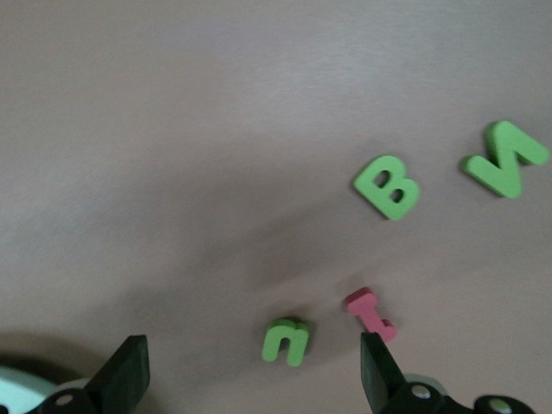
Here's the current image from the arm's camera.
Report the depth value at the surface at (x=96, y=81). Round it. Maybe 18cm.
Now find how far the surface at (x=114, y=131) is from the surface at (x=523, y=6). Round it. Somewhere around 21cm.
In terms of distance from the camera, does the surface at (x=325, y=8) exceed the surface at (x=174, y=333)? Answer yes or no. no
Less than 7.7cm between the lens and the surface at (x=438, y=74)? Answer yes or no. no
